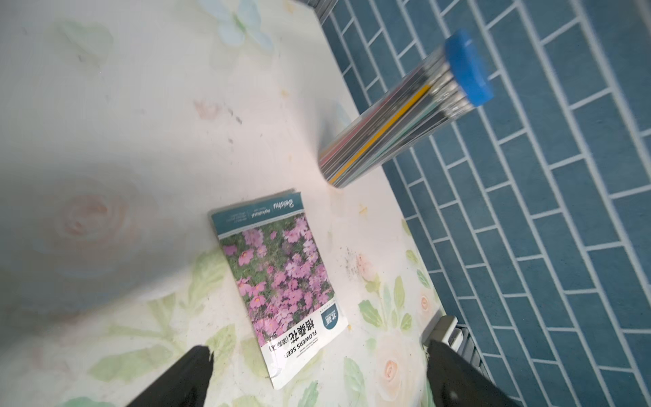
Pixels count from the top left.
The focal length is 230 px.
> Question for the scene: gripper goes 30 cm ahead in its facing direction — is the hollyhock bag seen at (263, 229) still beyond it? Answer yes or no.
no
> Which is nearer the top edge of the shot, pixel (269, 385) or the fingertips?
the fingertips
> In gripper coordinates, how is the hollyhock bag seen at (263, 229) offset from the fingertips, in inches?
left: 2.4 in / down: 1.4 in / forward: 6.1 in
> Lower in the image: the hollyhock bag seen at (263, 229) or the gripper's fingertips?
the gripper's fingertips
